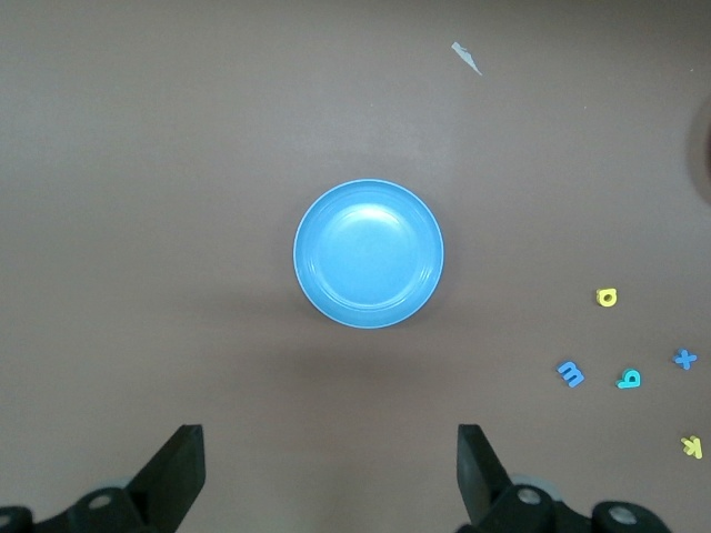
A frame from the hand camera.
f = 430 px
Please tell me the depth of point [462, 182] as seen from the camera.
576 millimeters.
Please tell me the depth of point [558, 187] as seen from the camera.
577 millimeters.
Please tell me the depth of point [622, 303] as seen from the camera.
600 millimeters.
